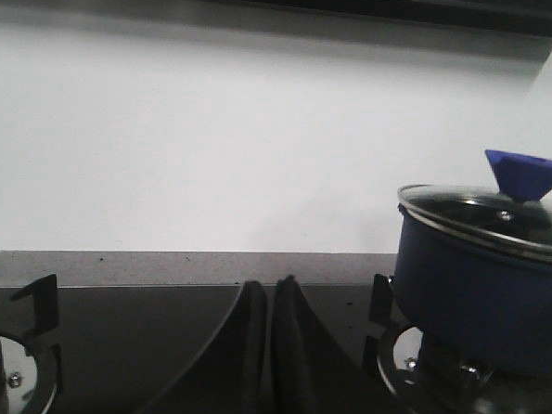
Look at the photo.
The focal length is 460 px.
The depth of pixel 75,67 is 48.1 cm.
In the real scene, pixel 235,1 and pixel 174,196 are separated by 23.4 cm, point to point.
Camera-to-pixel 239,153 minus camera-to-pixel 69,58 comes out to 7.4 cm.
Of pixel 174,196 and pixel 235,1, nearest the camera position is pixel 235,1.
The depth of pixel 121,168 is 52.9 cm.
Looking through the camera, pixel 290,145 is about 56.1 cm away.
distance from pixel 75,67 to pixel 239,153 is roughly 20.1 cm
